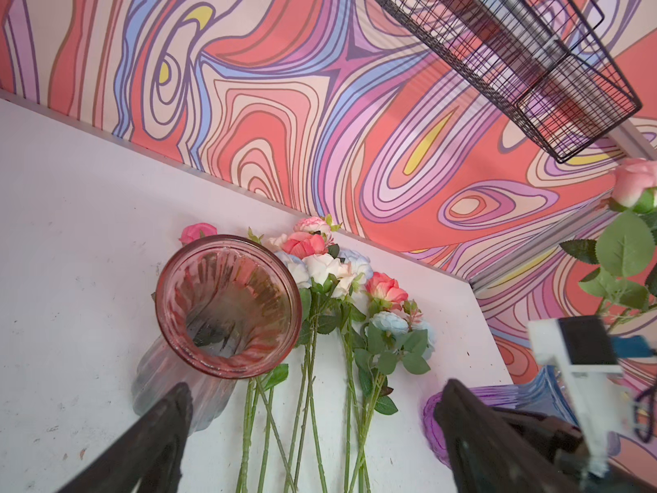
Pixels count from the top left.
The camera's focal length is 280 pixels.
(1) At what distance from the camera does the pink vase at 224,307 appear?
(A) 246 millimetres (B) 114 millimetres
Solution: A
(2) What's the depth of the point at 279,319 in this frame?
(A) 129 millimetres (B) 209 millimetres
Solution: B
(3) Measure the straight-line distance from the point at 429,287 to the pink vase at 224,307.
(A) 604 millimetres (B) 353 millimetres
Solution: A
